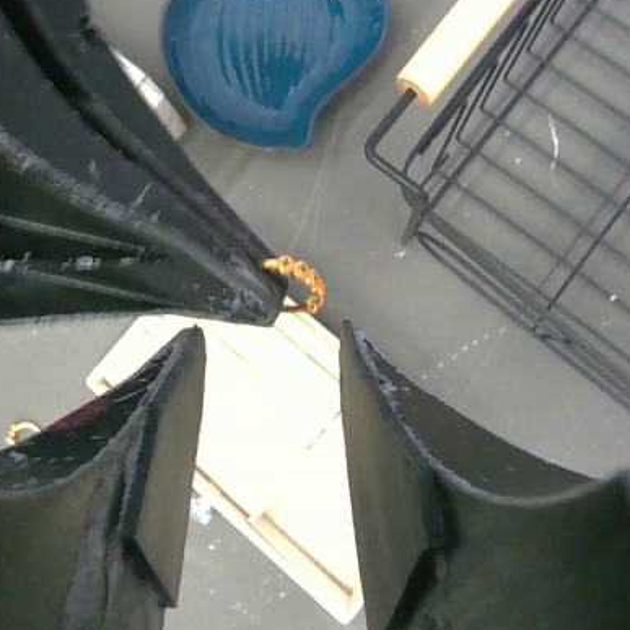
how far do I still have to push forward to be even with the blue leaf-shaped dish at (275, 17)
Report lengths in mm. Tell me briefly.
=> Close to 358 millimetres.
